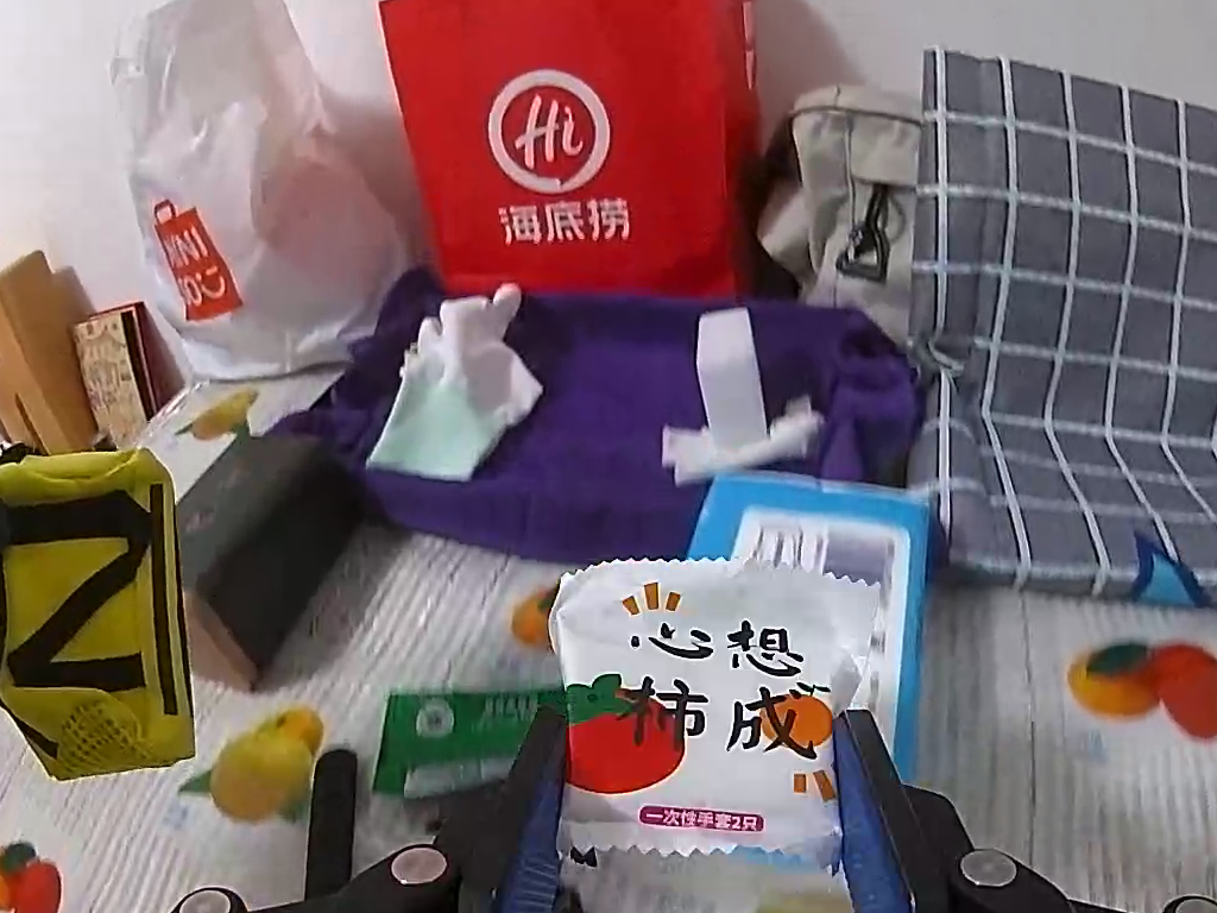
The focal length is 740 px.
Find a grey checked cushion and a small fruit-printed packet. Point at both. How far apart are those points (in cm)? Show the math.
Grey checked cushion: at (1108, 245), depth ≈ 34.2 cm
Small fruit-printed packet: at (712, 679), depth ≈ 11.9 cm
Difference across the image ≈ 29.3 cm
Depth difference = 34.2 - 11.9 = 22.3 cm
Straight-line distance = √(difference across the image² + depth difference²) = √(29.3² + 22.3²) = 36.8 cm
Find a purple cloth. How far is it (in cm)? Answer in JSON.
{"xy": [573, 512], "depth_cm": 33.3}
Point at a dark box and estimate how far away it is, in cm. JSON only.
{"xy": [270, 518], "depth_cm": 30.6}
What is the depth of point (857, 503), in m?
0.28
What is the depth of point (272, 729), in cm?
28.5
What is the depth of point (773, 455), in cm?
38.0
